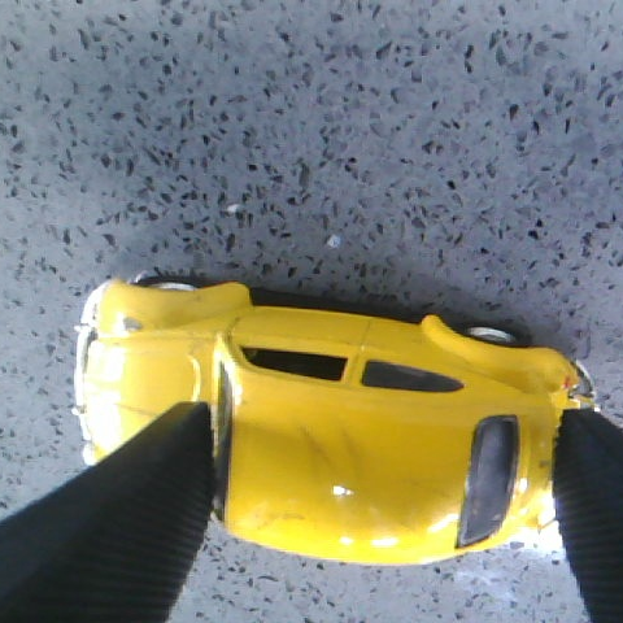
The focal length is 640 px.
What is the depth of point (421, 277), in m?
0.144
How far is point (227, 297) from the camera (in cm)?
13.4
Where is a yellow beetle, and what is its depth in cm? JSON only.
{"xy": [380, 440], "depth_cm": 11.2}
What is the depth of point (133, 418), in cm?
12.3
